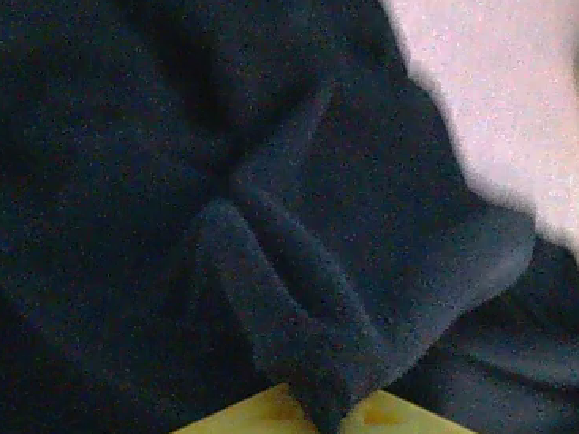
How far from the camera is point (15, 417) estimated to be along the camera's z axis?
188 mm

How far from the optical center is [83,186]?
0.689ft

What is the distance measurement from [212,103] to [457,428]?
206mm

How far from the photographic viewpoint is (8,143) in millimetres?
212

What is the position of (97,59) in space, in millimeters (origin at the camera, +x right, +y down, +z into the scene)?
(-73, -60, 236)

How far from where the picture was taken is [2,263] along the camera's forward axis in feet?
0.643

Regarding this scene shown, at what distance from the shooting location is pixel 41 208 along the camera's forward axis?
0.206m

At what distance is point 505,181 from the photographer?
477 millimetres

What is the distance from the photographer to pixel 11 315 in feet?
0.646

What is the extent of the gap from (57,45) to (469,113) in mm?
316

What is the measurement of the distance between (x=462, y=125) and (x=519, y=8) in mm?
170

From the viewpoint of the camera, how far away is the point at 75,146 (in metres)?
0.214

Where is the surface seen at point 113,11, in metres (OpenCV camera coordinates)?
(-0.070, -0.082, 0.246)

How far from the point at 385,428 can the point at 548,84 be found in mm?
550

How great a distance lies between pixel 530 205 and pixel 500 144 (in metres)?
0.060

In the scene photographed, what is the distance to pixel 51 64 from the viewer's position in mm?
226

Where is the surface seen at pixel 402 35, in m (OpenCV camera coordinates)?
(0.077, -0.123, 0.408)
